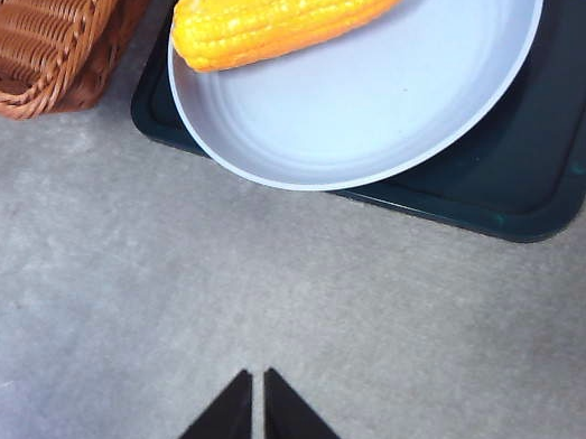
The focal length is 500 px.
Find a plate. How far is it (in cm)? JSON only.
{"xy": [340, 113], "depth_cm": 28.2}
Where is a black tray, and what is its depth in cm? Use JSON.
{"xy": [511, 180], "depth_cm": 24.5}
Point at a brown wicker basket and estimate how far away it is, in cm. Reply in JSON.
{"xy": [24, 56], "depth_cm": 37.4}
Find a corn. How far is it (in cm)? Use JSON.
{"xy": [220, 31], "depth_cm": 27.2}
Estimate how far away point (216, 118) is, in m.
0.302
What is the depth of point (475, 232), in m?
0.249
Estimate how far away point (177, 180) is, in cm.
31.7
